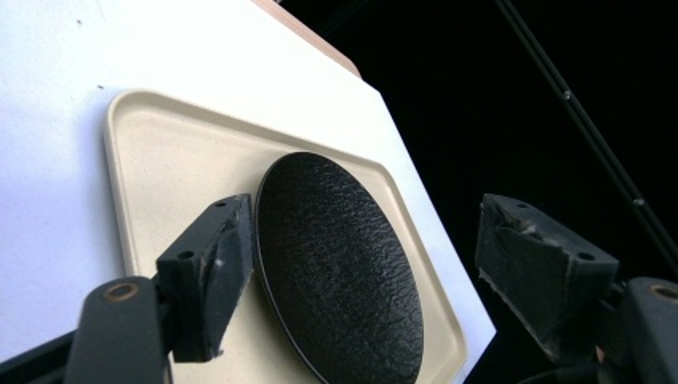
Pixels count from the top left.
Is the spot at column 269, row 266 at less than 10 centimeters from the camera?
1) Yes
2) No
2)

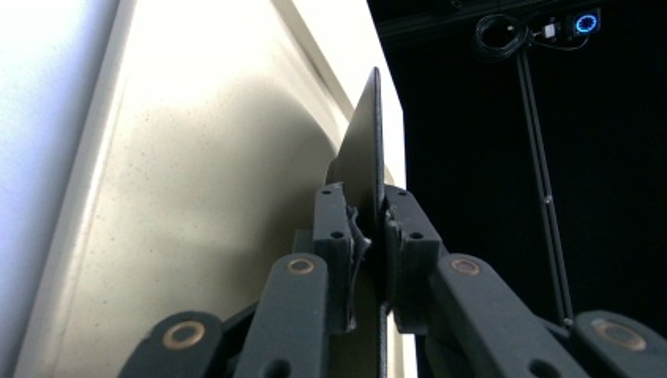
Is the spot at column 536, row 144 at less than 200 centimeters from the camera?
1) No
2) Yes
2)

